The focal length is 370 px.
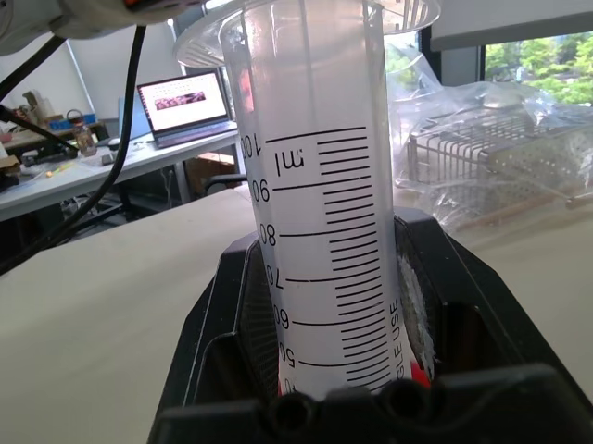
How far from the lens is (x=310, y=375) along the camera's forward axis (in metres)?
0.085

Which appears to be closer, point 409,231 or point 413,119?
point 409,231

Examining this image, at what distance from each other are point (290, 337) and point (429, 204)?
28.0 centimetres

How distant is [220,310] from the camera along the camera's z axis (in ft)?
0.222

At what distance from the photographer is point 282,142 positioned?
7.4 cm

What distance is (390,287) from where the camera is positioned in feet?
0.270

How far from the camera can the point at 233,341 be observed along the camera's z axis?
0.203ft

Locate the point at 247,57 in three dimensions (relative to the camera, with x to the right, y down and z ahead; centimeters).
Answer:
(-0.9, -3.4, 7.5)

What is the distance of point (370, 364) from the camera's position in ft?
0.274

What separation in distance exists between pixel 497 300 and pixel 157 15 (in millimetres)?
188

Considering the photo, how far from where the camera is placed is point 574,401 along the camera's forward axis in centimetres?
5.1

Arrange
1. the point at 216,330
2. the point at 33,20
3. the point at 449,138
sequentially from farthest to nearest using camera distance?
the point at 449,138, the point at 33,20, the point at 216,330

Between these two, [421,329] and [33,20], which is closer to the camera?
[421,329]

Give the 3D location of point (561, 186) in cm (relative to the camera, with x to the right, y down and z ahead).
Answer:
(20.6, -2.7, 27.5)

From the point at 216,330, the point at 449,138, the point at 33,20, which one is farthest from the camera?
the point at 449,138

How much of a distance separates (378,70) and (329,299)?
4.9 centimetres

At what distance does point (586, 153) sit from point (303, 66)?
0.310 m

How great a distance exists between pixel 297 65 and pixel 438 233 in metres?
0.045

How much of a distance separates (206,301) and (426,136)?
0.341m

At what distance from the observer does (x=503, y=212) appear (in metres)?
0.290

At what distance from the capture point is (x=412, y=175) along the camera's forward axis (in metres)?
0.374

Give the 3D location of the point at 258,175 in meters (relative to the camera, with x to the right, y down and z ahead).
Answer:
(-0.007, -0.010, 0.079)

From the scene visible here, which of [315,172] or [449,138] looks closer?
[315,172]
